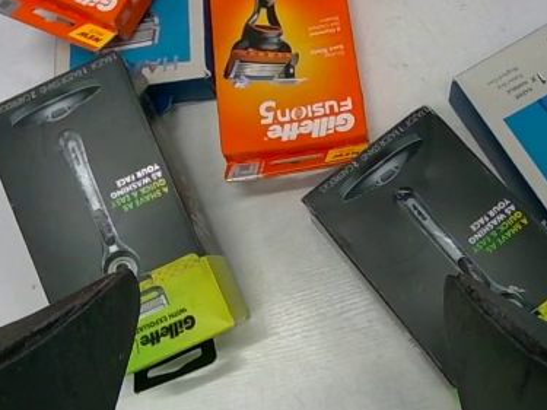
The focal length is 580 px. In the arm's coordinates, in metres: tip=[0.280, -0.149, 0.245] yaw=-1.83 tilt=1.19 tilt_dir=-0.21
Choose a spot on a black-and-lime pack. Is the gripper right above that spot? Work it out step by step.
Black-and-lime pack: pixel (102, 203)
Spot straight below the gripper: (345, 348)
Error right in the picture ≈ -0.138 m
Error up in the picture ≈ 0.076 m
Picture right, in the arm's axes = (cos(yaw), sin(yaw)) = (cos(-1.83), sin(-1.83)) = (-0.256, -0.967)
Picture up, in the arm's axes = (-sin(yaw), cos(yaw)) = (0.967, -0.256)
Move = error right × picture right + error up × picture up = -0.138 × (-0.256, -0.967) + 0.076 × (0.967, -0.256) = (0.109, 0.114) m
Goal = tip + move = (0.280, -0.149) + (0.109, 0.114) = (0.389, -0.035) m
Length of the move = √(0.109² + 0.114²) = 0.158 m
Lined up (within 0.02 m)? 0.158 ≥ 0.02, so no
